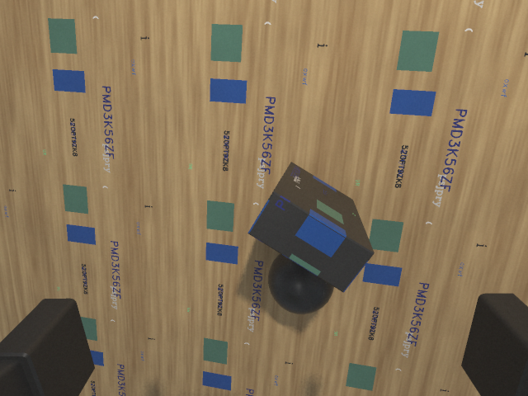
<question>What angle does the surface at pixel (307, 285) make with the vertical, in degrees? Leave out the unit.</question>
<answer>67</answer>
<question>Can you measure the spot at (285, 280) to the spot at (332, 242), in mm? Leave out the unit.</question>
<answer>94</answer>
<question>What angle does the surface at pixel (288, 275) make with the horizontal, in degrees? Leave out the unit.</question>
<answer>37</answer>
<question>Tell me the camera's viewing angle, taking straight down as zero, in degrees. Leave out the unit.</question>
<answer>17</answer>
